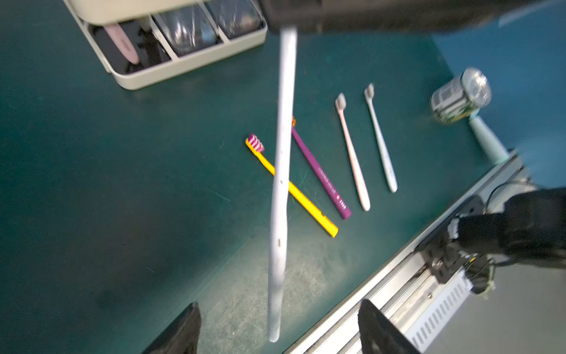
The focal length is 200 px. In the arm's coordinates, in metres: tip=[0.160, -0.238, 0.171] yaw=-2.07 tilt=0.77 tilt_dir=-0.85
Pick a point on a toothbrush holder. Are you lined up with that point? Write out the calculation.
Toothbrush holder: pixel (189, 62)
Where the gripper would land if lowered vertically: (239, 268)
Offset right in the image ≈ -0.076 m
Offset up in the image ≈ 0.241 m
Image right, in the arm's axes = (cos(yaw), sin(yaw)) = (cos(-2.07), sin(-2.07)) = (-0.479, -0.878)
Image up, in the arm's axes = (-sin(yaw), cos(yaw)) = (0.878, -0.479)
Move = offset right × image right + offset up × image up = -0.076 × (-0.479, -0.878) + 0.241 × (0.878, -0.479) = (0.248, -0.049) m
Target = tip + move = (0.160, -0.238) + (0.248, -0.049) = (0.408, -0.287) m
Distance to move = √(0.248² + (-0.049)²) = 0.253 m
Lined up (within 0.02 m)? 0.253 ≥ 0.02, so no
